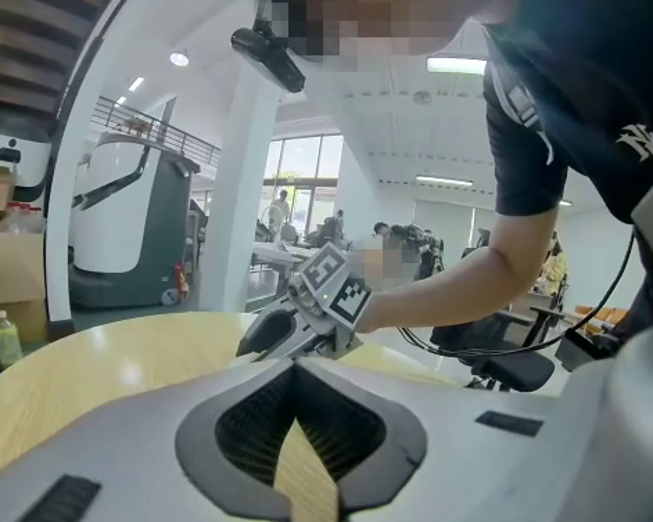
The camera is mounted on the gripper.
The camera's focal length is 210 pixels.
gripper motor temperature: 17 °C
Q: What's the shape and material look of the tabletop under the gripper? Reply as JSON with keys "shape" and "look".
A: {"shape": "rounded", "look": "light wood"}
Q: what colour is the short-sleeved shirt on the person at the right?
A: The shirt is black.
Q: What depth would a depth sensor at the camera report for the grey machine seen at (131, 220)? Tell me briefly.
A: Around 0.86 metres.
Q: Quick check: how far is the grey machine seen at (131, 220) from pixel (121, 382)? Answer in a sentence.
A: That's roughly 1.18 metres.
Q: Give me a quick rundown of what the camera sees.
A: A person in a short-sleeved top leans over a table, with a handheld gripper device carrying black-and-white square markers at their hand. Another gripper's dark jaws fill the bottom of the frame. Behind are a large white and grey machine, a white pillar, an office chair and several people in a bright indoor space.
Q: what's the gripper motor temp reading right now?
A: 17 °C
